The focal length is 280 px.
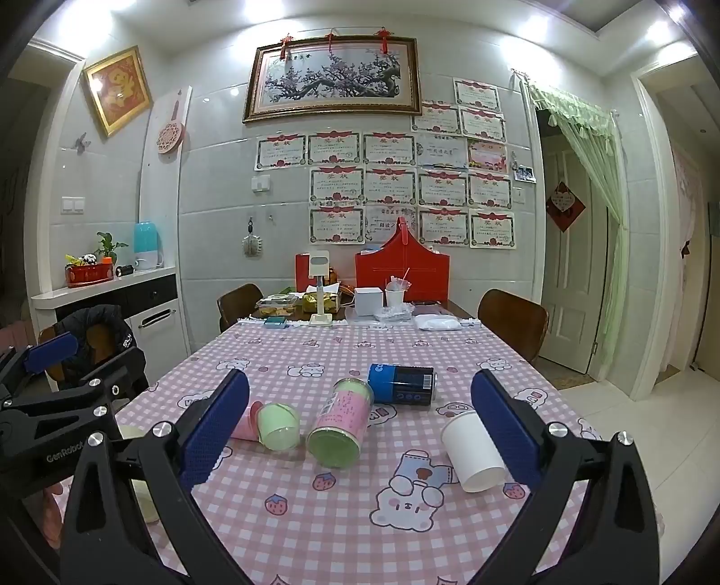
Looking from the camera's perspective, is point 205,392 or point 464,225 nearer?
point 205,392

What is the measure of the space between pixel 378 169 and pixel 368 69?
62.5 centimetres

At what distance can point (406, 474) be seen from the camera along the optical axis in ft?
0.941

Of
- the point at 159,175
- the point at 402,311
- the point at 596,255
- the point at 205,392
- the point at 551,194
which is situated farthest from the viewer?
the point at 551,194

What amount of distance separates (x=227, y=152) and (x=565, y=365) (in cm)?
295.2

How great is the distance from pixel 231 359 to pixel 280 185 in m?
1.018

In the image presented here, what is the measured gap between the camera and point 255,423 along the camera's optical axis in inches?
13.14

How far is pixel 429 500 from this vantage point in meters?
0.243

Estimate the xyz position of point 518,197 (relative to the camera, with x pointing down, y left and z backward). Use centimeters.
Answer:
(-52.9, -88.4, -129.9)

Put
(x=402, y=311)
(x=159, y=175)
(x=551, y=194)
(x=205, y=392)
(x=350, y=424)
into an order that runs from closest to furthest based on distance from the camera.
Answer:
(x=350, y=424)
(x=205, y=392)
(x=402, y=311)
(x=159, y=175)
(x=551, y=194)

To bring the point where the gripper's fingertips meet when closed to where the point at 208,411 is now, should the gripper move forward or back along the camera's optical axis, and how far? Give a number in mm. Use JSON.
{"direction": "back", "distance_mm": 50}

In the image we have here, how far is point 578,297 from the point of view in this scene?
5.709ft

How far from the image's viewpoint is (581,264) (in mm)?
1693

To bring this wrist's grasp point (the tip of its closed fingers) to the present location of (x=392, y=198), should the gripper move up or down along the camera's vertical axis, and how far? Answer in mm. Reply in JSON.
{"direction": "up", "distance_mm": 507}

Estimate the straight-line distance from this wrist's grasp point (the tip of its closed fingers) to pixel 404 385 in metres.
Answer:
0.324

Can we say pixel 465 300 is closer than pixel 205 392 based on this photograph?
No

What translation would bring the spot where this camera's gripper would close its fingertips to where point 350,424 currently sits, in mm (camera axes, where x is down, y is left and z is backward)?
(122, 11, -180)

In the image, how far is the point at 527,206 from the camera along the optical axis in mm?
1305

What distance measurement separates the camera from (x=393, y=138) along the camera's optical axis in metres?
1.265

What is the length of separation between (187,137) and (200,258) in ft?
2.539

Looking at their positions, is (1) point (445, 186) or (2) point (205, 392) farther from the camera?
(1) point (445, 186)

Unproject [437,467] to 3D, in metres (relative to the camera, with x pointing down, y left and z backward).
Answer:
(0.223, -0.100, -0.294)

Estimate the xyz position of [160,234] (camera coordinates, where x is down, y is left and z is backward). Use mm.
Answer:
(-356, 1214, -1353)

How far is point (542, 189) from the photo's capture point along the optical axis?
1.276m

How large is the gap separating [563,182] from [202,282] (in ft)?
9.107

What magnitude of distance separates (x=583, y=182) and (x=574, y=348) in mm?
1372

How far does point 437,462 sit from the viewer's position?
0.305m
